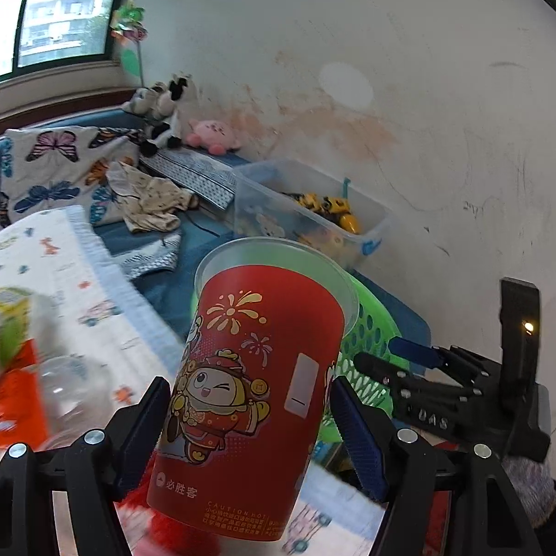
Edge to edge, the red paper cup at <249, 391> spans 5.8cm.
Between the red paper cup at <249, 391> and the quilted bed at <74, 253>, the more distant from the lens is the quilted bed.
The straight-line distance between the quilted bed at <74, 253> and the red paper cup at <249, 391> is 35.8cm.
